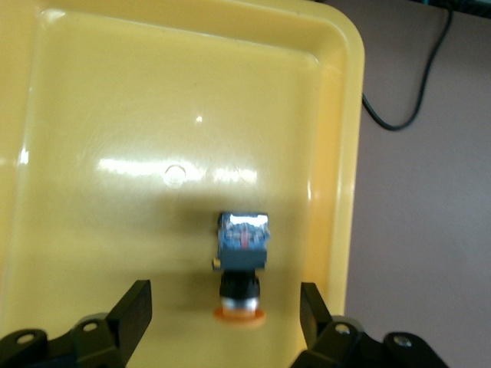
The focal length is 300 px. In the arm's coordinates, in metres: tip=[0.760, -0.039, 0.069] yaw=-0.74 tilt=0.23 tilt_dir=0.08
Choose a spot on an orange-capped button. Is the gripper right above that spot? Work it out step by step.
Orange-capped button: pixel (243, 257)
Going straight down, the gripper lands at: (221, 273)
Error right in the image ≈ 0.015 m
Error up in the image ≈ 0.012 m
Image right, in the arm's axes = (cos(yaw), sin(yaw)) = (cos(-0.74), sin(-0.74)) = (0.738, -0.674)
Image up, in the arm's axes = (-sin(yaw), cos(yaw)) = (0.674, 0.738)
Move = error right × image right + error up × image up = 0.015 × (0.738, -0.674) + 0.012 × (0.674, 0.738) = (0.019, -0.001) m
New position = tip + move = (0.760, -0.039) + (0.019, -0.001) = (0.779, -0.040) m
Distance to move = √(0.019² + (-0.001)²) = 0.019 m
Lined up (within 0.02 m)? 0.019 < 0.02, so yes
